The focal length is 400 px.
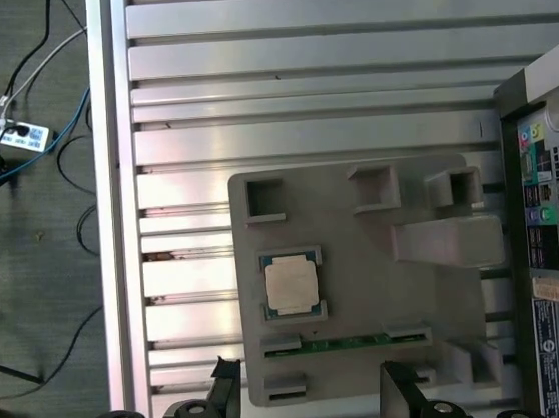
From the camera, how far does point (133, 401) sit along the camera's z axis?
1.140 feet

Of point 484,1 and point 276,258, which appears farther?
point 484,1

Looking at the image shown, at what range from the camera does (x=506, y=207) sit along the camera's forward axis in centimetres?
35.1

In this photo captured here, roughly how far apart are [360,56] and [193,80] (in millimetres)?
156

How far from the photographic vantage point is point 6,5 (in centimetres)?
124.1

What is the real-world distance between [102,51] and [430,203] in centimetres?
32.9

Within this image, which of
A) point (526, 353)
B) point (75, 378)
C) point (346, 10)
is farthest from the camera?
point (75, 378)

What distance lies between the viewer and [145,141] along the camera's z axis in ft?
1.20

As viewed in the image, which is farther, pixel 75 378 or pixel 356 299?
pixel 75 378

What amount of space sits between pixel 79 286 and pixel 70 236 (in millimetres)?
152

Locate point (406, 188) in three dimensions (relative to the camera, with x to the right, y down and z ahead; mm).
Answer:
(114, -18, 357)

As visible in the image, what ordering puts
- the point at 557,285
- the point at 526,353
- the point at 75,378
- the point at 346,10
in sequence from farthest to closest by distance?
the point at 75,378
the point at 346,10
the point at 526,353
the point at 557,285

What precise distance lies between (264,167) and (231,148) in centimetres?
3.5

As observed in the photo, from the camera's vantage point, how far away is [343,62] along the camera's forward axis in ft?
1.22

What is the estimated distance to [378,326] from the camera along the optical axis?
1.142 feet

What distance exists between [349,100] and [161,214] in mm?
201

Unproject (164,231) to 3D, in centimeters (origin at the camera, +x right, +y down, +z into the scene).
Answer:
(-10.4, 2.1, 36.1)

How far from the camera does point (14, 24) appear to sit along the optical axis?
1238 mm

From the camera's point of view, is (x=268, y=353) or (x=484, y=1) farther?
(x=484, y=1)

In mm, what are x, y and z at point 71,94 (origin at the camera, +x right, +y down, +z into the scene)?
(-631, -348, 1220)

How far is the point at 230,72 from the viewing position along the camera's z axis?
1.220ft

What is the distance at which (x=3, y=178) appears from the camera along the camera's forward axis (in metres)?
1.16

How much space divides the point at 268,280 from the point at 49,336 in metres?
1.12
